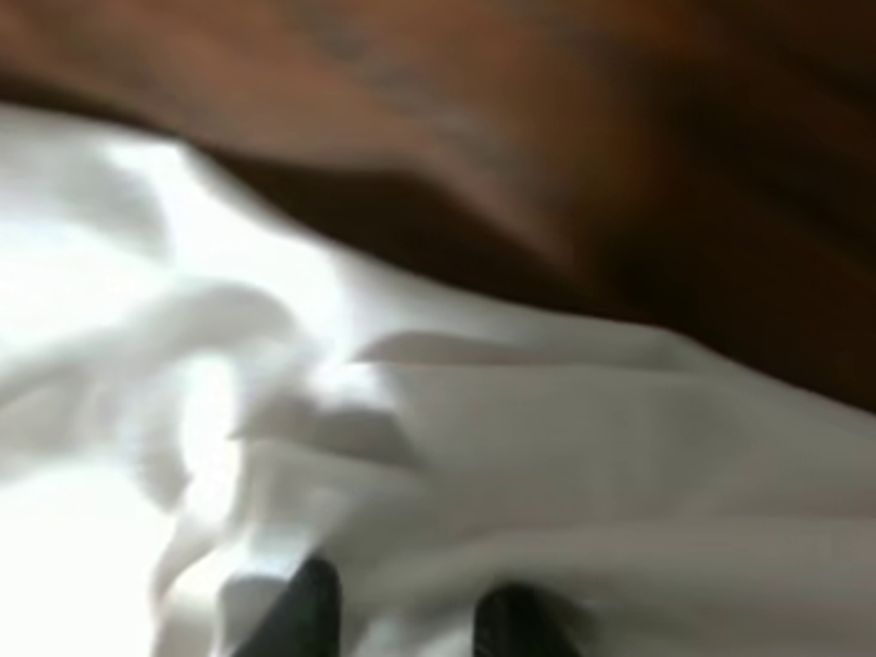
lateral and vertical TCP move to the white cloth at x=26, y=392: 2.1 inches to the left; 0.6 inches up.
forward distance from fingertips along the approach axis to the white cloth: 1.1 inches.
